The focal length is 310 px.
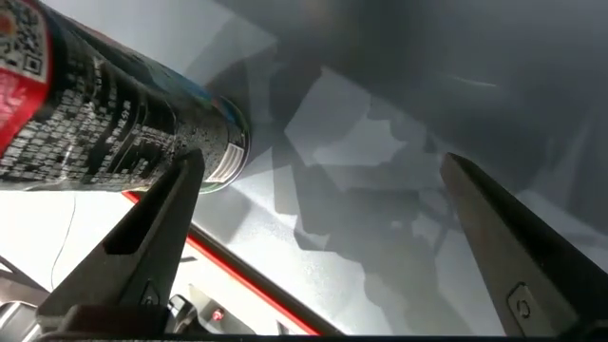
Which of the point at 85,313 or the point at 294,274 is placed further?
the point at 294,274

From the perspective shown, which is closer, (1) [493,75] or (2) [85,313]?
(2) [85,313]

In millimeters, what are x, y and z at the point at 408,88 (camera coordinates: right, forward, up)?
(74, 218, 58)

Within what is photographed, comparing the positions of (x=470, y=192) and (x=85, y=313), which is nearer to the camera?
(x=85, y=313)

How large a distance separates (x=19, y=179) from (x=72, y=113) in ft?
0.073

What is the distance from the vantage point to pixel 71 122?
83mm

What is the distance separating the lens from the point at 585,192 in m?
0.196

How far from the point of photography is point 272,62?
0.233 m

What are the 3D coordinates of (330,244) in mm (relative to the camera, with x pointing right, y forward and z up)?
(19, 211, -50)

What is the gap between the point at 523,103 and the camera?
8.17 inches

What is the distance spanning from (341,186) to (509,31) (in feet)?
0.524

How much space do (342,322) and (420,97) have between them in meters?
0.162

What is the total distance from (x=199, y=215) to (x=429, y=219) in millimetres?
159

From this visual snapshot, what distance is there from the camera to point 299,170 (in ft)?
0.722

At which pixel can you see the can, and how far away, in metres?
(114, 123), 0.096 metres

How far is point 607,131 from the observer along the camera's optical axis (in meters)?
0.199

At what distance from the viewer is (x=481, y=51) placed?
215 millimetres

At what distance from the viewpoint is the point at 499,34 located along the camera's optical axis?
215 millimetres
